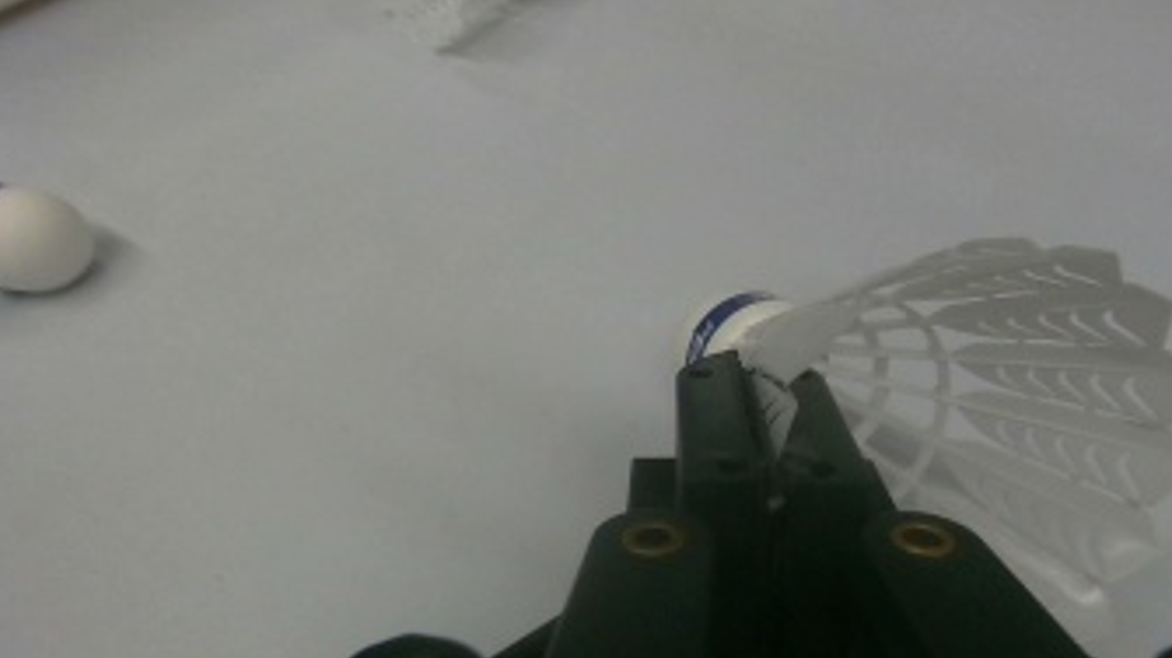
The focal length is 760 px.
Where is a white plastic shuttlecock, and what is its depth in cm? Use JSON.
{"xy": [12, 239], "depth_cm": 18.0}
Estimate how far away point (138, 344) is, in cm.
18.8
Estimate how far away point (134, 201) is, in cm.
21.9
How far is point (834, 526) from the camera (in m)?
0.08
